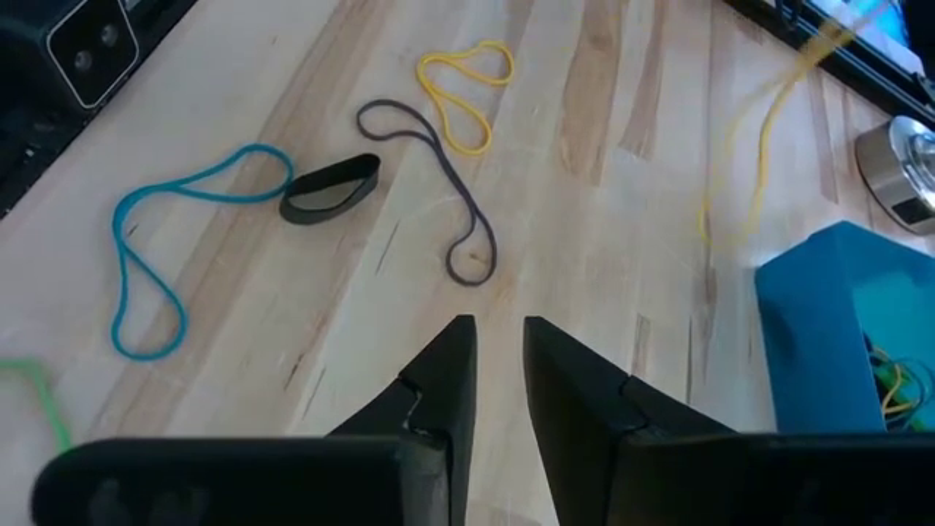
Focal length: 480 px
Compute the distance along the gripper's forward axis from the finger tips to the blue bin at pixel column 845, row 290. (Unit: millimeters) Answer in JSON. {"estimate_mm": 178}
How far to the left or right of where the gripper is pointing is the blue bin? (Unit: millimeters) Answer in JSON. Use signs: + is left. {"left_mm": -230}
